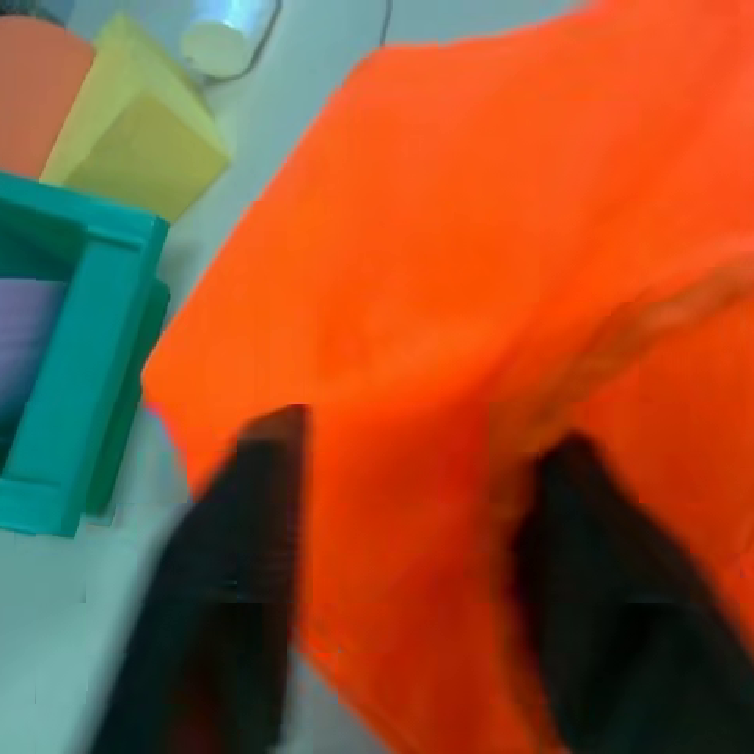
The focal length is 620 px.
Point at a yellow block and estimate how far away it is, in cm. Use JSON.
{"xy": [140, 142], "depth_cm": 27.7}
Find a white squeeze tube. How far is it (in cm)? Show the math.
Pixel: (223, 32)
Endpoints: (181, 39), (263, 39)
Apparent size = 263 - 181 = 82 px
Physical size ≈ 4.0 cm
Depth = focal length × physical size / apparent size = 620 × 4.0 / 82 = 30.2 cm
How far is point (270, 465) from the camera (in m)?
0.077
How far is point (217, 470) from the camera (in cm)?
7.9
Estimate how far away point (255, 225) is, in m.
0.217
